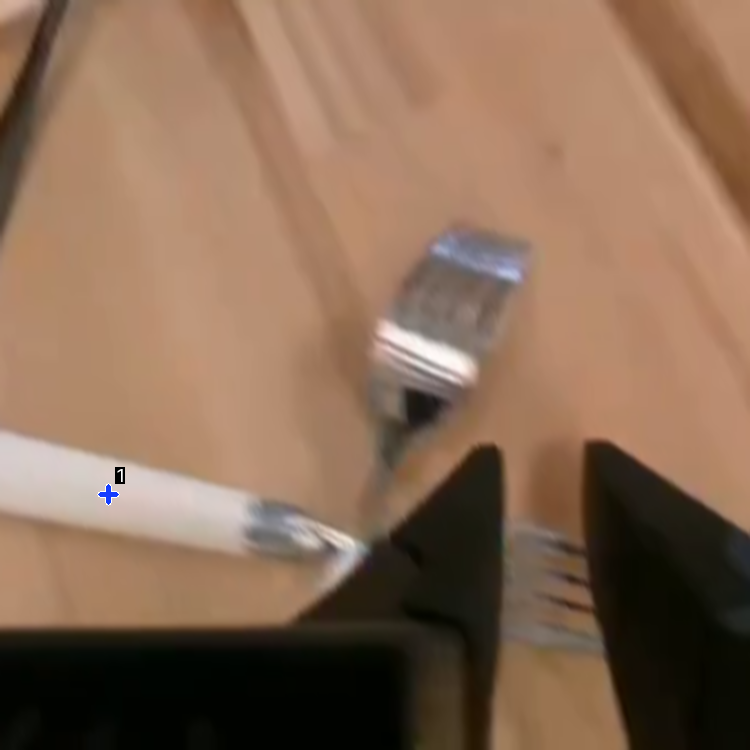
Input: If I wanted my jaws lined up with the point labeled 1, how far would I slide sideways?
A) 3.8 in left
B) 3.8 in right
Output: A
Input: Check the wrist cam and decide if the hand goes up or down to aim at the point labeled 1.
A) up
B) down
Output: B
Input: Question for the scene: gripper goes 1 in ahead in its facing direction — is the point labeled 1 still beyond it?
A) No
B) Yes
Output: B
